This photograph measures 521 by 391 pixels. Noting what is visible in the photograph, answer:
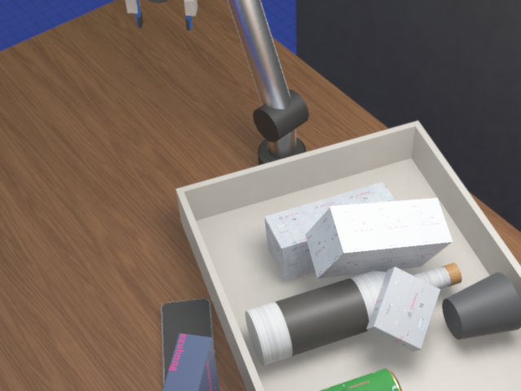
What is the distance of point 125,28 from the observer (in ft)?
5.651

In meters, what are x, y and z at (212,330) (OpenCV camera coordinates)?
(-0.067, 0.189, 1.249)

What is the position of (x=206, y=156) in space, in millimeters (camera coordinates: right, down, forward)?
(-90, -64, 1480)

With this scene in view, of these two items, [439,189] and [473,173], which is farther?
[473,173]

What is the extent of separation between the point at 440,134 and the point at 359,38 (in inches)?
11.31

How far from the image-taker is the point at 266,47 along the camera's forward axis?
1.305 metres

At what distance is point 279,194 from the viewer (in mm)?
1406

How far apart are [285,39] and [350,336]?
187.9 centimetres

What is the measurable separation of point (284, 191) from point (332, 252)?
0.869 feet

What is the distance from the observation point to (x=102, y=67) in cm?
164.7

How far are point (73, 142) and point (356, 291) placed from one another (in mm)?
594

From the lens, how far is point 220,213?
139.0cm

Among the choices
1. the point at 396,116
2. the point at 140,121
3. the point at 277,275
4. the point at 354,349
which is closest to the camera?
the point at 354,349

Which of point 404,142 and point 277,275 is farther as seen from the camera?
point 404,142

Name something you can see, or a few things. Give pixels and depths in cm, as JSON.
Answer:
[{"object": "cup", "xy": [483, 309], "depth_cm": 116.8}]

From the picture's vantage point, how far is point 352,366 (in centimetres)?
119.8

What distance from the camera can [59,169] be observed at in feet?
4.835

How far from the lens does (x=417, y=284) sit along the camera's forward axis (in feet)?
3.861
